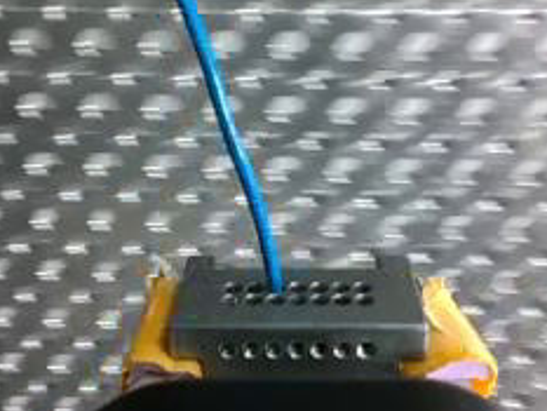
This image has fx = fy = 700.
Measured from the camera, the point at (31, 297) is 25.6 centimeters away.
Measured in 3D, the distance from the point at (90, 369) to the point at (73, 285) is 3.6 centimeters.
The distance from the camera to the point at (308, 329) is 11.3 centimeters.
The distance between the camera and the point at (90, 369) comes out to 26.7 centimeters.
The point at (73, 285) is at a depth of 25.3 centimeters.
